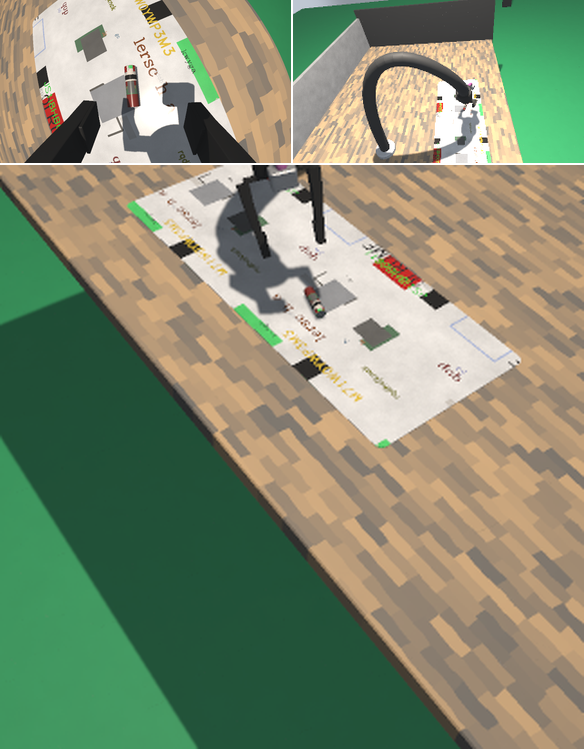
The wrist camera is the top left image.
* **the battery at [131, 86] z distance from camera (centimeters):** 17
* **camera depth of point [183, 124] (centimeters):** 17
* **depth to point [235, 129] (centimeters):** 15
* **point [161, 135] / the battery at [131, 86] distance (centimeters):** 7
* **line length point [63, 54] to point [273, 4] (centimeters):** 157
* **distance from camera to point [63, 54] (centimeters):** 21
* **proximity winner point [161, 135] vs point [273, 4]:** point [161, 135]
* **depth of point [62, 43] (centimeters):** 21
